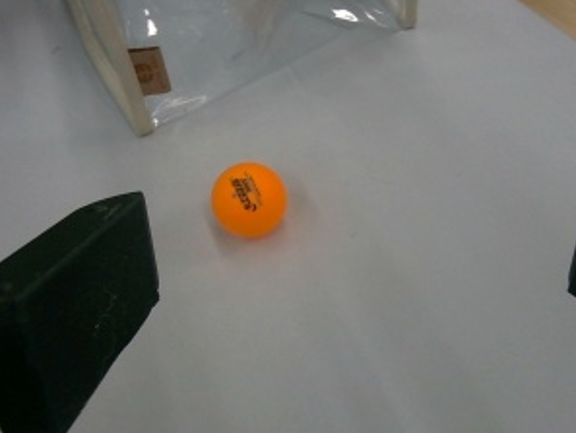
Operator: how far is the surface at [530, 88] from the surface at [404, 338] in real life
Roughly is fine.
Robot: Looks like 210 mm.
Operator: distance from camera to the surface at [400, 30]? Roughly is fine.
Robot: It's 330 mm away.
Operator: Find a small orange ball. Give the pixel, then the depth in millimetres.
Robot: [249, 199], 212 mm
